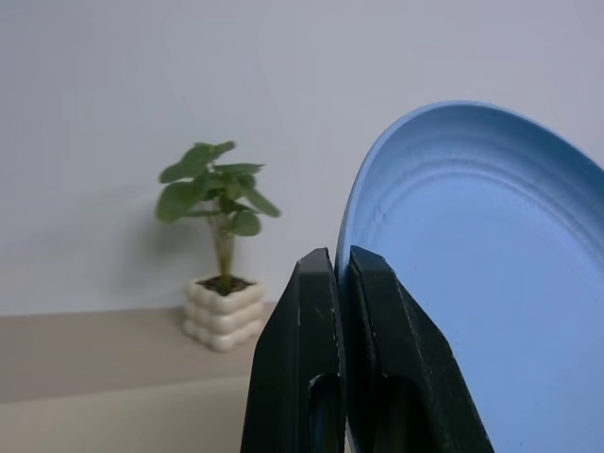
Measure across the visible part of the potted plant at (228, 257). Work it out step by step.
Real size: about 27.2 cm
Opposite edges: (201, 143), (247, 337)
Size in pixels = sqrt((247 - 201)^2 + (337 - 143)^2) = 199 px
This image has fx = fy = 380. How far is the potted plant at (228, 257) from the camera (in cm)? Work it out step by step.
Distance = focal length * real size / size in pixels = 380 * 27.2 / 199 = 51.9 cm
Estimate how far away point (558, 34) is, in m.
0.77
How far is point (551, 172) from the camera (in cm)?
18.1
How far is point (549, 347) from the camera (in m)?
0.14
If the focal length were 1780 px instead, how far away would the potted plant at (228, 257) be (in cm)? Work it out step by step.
Distance = focal length * real size / size in pixels = 1780 * 27.2 / 199 = 243.3 cm
